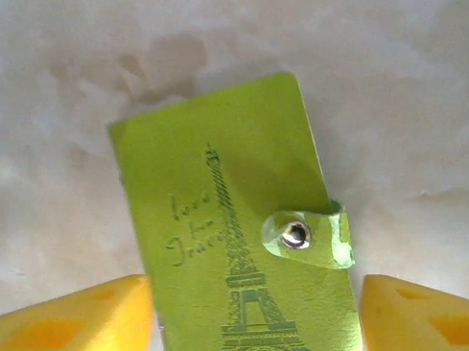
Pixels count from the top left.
Horizontally, the card holder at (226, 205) is offset from the gripper to the left.
